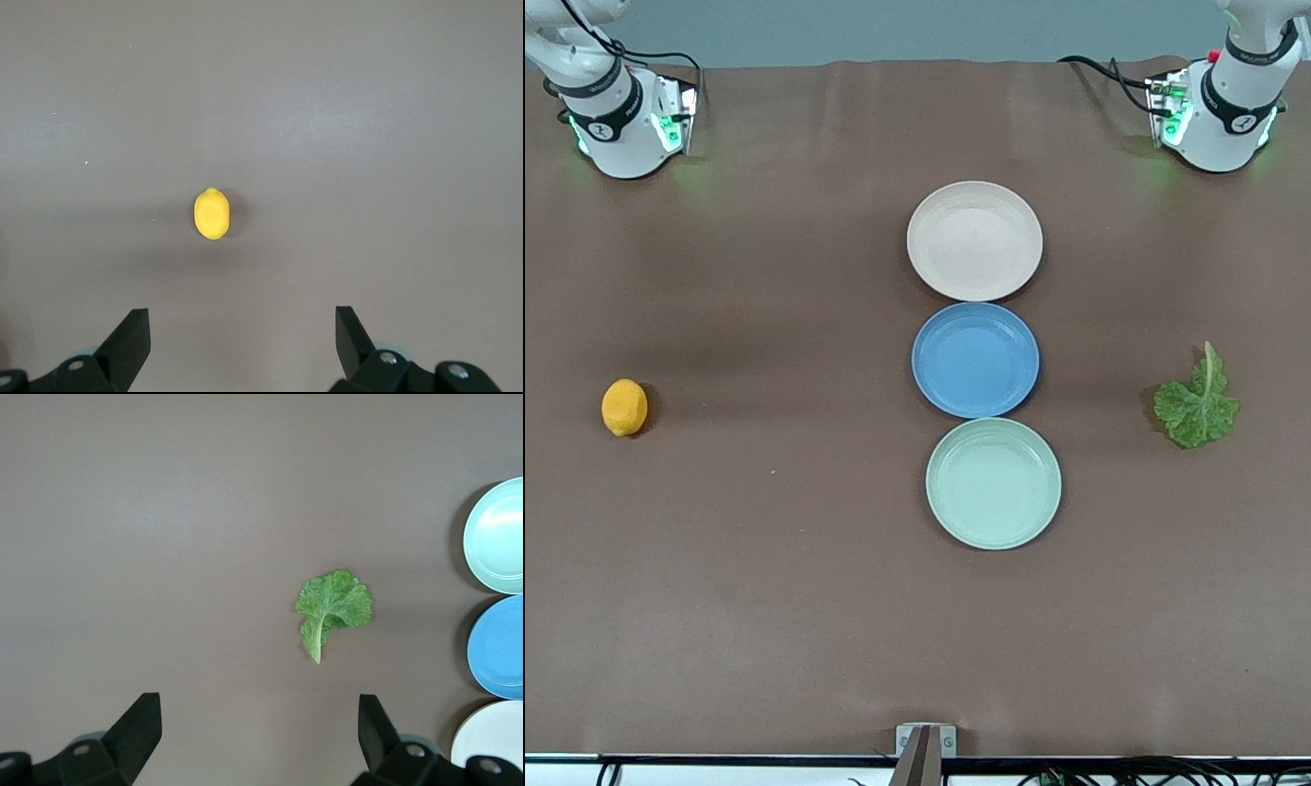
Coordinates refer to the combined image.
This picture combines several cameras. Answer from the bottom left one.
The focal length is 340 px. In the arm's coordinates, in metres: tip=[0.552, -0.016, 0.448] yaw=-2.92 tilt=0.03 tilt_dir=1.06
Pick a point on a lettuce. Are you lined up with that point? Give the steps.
Lettuce: at (334, 608)
Going straight down, the gripper lands at: (281, 592)
Offset right in the image ≈ 0.096 m
Offset up in the image ≈ -0.026 m
Image right, in the arm's axes = (cos(yaw), sin(yaw)) = (cos(-2.92), sin(-2.92)) = (-0.976, -0.220)
Image up, in the arm's axes = (-sin(yaw), cos(yaw)) = (0.220, -0.976)
Move = offset right × image right + offset up × image up = 0.096 × (-0.976, -0.220) + (-0.026) × (0.220, -0.976) = (-0.099, 0.004) m
Target = tip + move = (0.552, -0.016) + (-0.099, 0.004) = (0.453, -0.012) m
Distance to move = √((-0.099)² + 0.004²) = 0.099 m
Lined up (within 0.02 m)? 0.099 ≥ 0.02, so no
